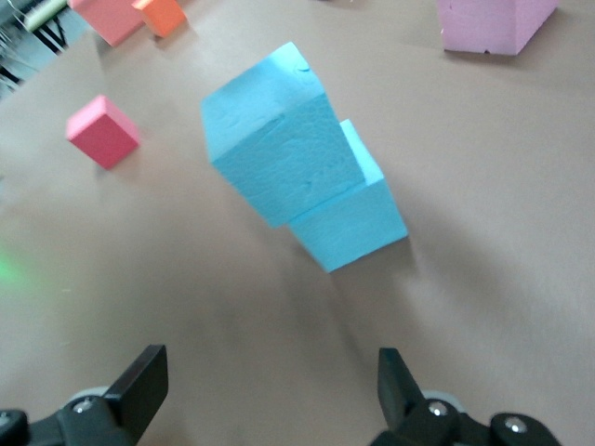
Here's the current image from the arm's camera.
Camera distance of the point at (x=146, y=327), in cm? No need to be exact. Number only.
30
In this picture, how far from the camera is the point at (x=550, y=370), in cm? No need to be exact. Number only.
17
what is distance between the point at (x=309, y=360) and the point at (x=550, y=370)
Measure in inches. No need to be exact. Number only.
5
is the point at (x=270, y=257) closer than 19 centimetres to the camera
No
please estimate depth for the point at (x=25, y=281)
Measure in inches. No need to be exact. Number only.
17
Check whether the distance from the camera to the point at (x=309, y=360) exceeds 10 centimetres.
Yes
